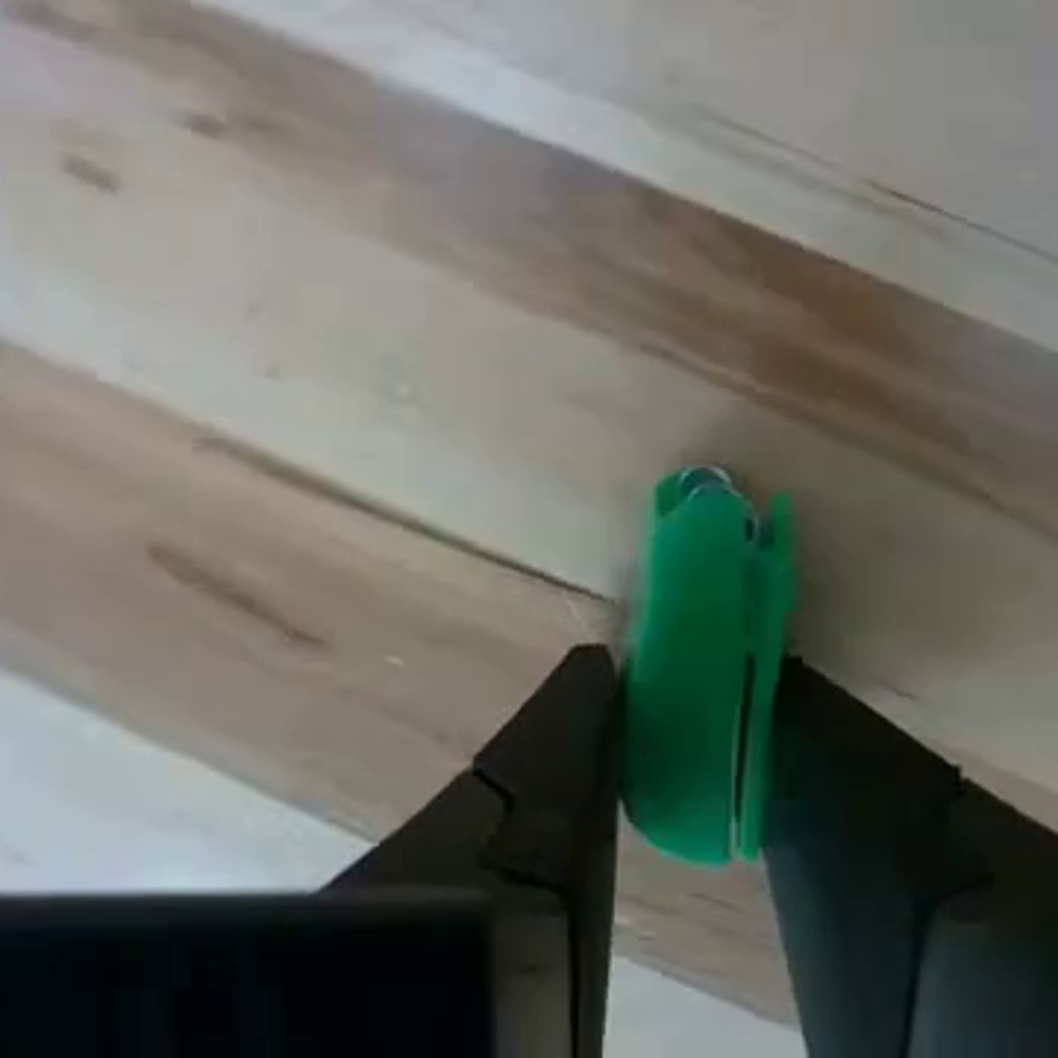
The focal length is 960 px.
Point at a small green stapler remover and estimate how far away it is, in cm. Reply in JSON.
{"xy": [703, 692], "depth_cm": 8.9}
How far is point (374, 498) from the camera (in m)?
0.10
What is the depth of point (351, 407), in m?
0.10
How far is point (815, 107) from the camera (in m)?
0.08
